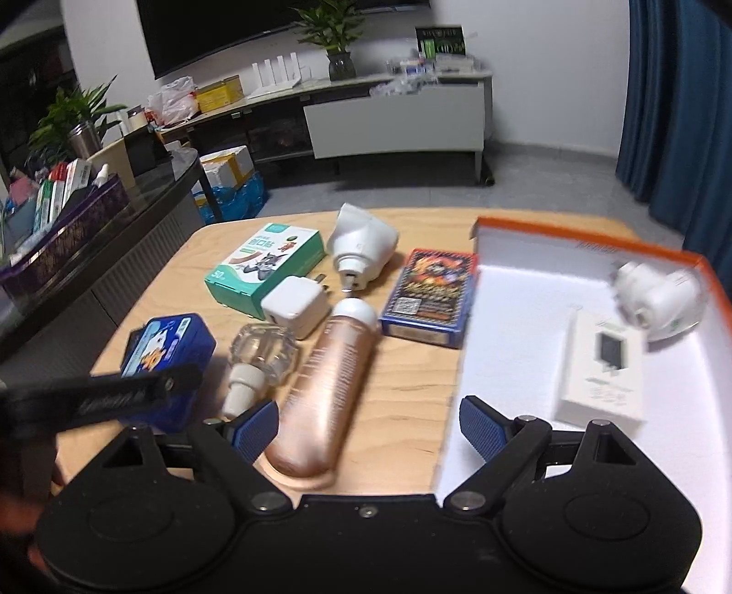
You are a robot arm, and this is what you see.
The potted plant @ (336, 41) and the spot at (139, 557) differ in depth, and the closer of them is the spot at (139, 557).
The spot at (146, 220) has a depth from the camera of 41 centimeters.
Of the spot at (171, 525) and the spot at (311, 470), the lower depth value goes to the spot at (171, 525).
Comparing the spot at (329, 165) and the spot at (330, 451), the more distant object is the spot at (329, 165).
